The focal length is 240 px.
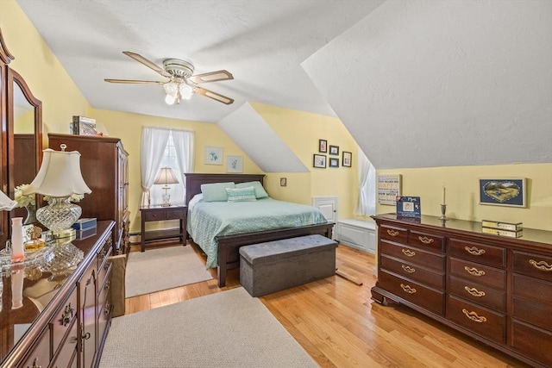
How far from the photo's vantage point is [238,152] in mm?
5055

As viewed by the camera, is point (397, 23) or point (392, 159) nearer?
point (397, 23)

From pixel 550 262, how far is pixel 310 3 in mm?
2124

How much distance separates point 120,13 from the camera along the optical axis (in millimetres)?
1608

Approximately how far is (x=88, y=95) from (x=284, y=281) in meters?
3.55

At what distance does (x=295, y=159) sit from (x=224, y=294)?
242 cm

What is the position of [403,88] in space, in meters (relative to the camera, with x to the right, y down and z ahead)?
(1.05, -0.79, 1.95)

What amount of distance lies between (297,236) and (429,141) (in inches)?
70.3

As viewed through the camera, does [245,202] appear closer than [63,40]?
No

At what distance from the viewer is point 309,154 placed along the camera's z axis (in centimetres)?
410

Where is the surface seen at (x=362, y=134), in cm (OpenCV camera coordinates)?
(96, -56, 262)

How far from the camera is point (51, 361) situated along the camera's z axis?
769 mm

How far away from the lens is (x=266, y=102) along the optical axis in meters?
3.51

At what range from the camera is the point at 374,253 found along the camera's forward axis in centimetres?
352

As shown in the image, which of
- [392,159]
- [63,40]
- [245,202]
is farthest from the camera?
[245,202]

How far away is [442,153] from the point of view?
2.21 meters

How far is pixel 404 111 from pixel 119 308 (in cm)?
301

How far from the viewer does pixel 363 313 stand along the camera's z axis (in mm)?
2111

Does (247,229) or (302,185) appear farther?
(302,185)

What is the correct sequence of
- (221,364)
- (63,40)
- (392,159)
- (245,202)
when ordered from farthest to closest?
(245,202), (392,159), (63,40), (221,364)

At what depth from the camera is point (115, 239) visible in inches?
88.0

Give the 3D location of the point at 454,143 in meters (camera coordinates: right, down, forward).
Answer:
(1.55, -0.35, 2.06)

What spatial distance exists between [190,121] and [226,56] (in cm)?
262
